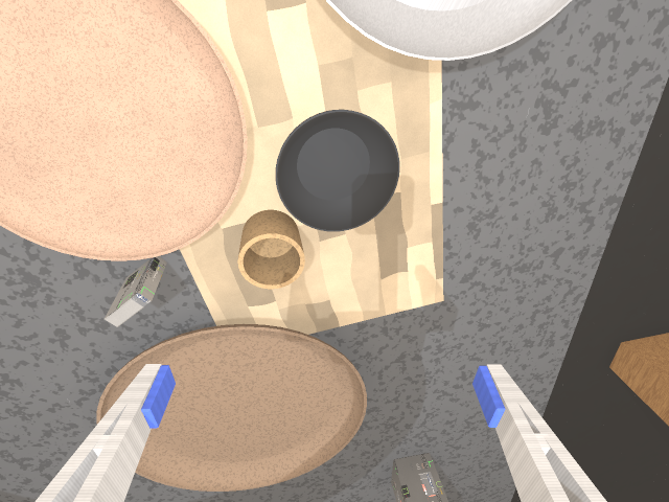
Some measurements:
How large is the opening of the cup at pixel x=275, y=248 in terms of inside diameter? roughly 4.0 cm
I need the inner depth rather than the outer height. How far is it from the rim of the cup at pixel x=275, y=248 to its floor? roughly 3.6 cm
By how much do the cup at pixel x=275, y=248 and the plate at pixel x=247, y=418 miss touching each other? roughly 5.2 cm
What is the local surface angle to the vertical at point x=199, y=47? roughly 60 degrees
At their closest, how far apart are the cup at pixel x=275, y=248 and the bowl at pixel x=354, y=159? roughly 0.9 cm
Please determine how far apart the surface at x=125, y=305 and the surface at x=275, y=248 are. roughly 11.2 cm
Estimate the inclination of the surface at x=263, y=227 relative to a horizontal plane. roughly 89 degrees
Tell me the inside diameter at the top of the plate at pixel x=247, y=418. roughly 25.3 cm
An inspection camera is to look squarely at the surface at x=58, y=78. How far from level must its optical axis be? roughly 90 degrees
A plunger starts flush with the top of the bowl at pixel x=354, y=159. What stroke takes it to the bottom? roughly 2.1 cm
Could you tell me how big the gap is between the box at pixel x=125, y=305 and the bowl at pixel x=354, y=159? roughly 10.9 cm
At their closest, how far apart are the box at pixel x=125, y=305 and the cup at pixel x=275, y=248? roughly 6.1 cm
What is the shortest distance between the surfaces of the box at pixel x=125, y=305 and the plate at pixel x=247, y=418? roughly 4.4 cm
